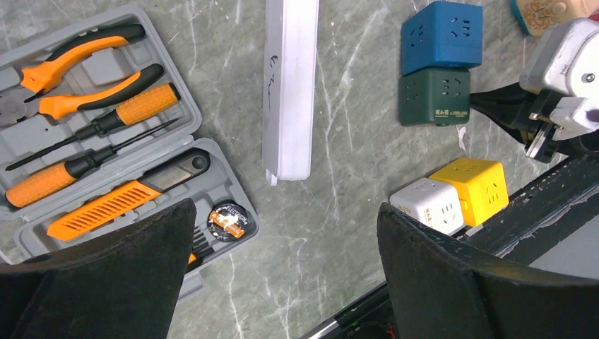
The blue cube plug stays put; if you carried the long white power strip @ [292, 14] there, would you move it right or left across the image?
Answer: right
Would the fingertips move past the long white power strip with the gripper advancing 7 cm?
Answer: No
